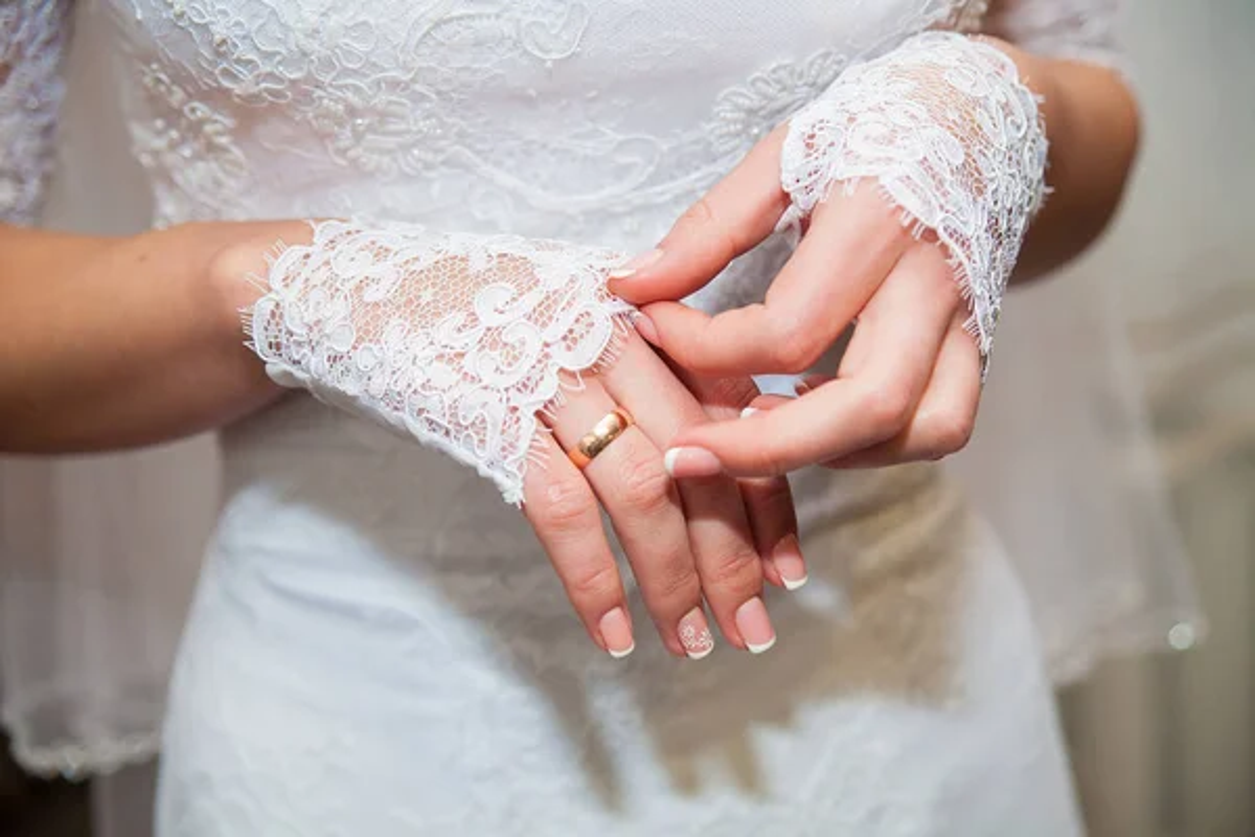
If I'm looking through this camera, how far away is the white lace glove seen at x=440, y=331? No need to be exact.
approx. 52 centimetres
